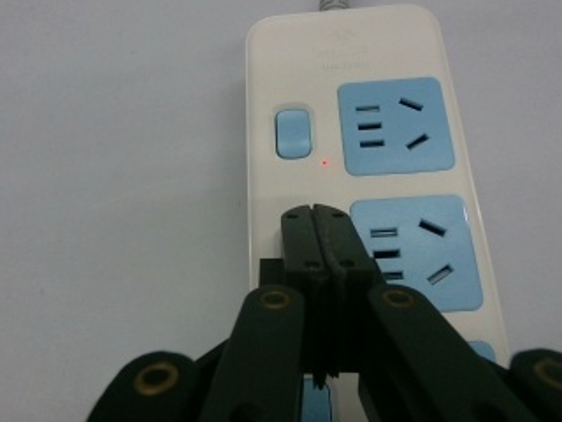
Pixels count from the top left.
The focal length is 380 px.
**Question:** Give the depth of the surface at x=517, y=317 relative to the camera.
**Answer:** I'd estimate 13.0 cm.

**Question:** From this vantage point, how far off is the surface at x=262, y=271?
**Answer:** The camera is 8.7 cm from the surface at x=262, y=271.

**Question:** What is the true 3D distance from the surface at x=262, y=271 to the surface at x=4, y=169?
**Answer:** They're about 13.9 cm apart.

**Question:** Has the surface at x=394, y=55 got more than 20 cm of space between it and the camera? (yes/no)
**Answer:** no

